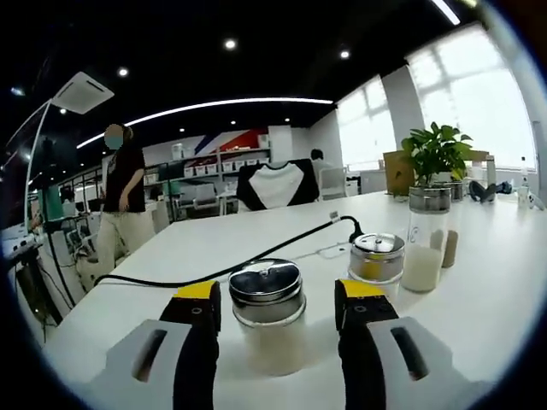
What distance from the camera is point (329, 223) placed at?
31.2 cm

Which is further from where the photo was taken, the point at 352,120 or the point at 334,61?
the point at 352,120

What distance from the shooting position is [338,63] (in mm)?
2398

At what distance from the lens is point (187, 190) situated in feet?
14.10

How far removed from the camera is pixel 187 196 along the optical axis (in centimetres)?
427.3

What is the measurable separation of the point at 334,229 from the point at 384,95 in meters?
3.13

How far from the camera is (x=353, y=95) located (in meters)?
3.09

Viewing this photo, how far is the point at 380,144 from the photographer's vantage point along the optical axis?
273.1 cm

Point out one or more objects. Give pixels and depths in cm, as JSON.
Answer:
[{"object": "seasoning bottle", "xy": [267, 314], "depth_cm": 8.0}]

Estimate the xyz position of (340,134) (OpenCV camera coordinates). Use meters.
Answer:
(1.464, -1.642, 3.917)

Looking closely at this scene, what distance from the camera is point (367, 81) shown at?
255.2 centimetres

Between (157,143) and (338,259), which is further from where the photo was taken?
(157,143)

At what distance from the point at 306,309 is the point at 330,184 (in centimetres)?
237.8

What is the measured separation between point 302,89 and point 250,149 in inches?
83.70

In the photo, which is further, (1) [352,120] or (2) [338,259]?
(1) [352,120]

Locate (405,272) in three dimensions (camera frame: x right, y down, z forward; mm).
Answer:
(151, 82, 165)

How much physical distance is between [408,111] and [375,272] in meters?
2.94

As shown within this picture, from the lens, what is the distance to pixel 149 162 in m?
4.14
